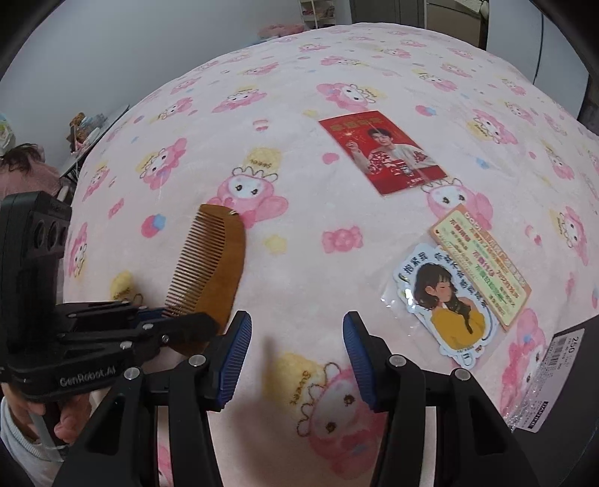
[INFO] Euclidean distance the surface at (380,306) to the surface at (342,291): 2.8 centimeters
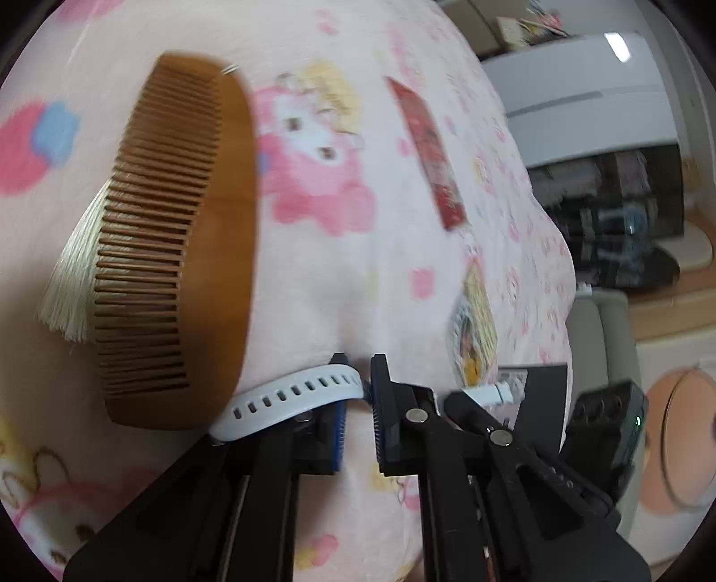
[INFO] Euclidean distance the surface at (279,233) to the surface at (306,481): 9.9 centimeters
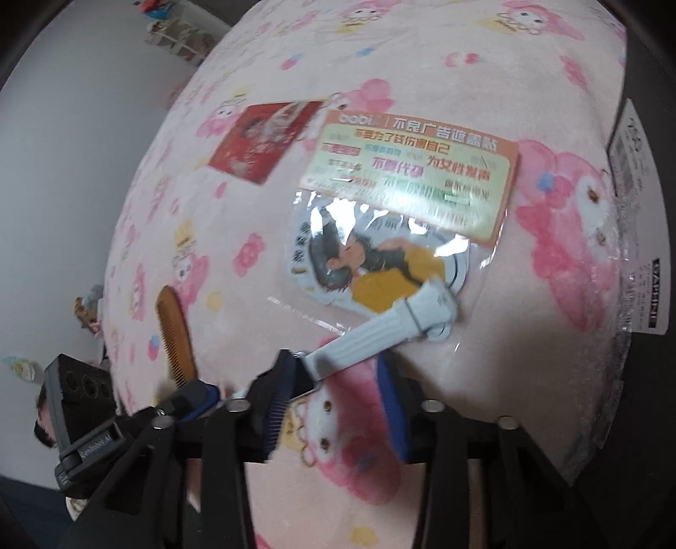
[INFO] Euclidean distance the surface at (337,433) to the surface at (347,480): 2.9 centimeters
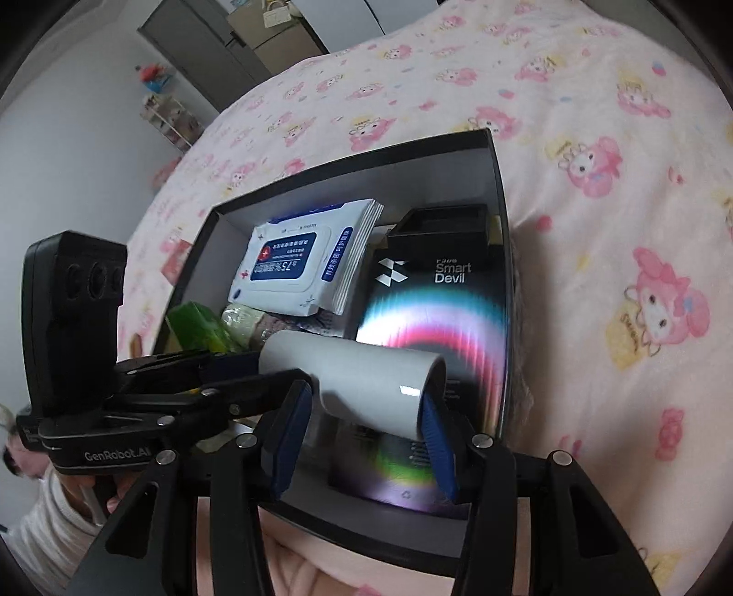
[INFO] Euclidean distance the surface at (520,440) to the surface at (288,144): 56.9 centimeters
